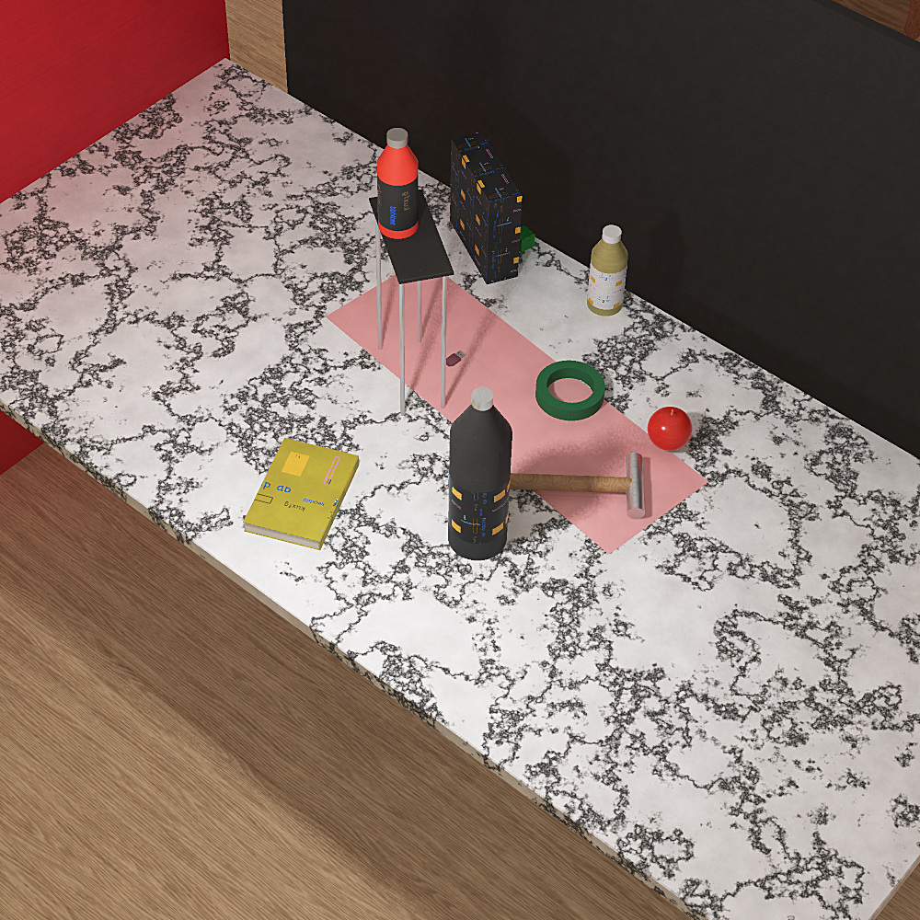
The camera depth at the book seen at 301,494 is 10 feet.
The camera depth at the bottle seen at 607,273 is 10 feet.
The camera depth at the box seen at 485,207 is 10 feet.
The camera depth at the spot at pixel 289,201 is 11 feet.
The camera depth at the spot at pixel 566,44 is 11 feet.
The camera depth at the spot at pixel 327,464 is 10 feet.
Relative to the camera, the spot at pixel 529,244 sits at a depth of 11 feet.
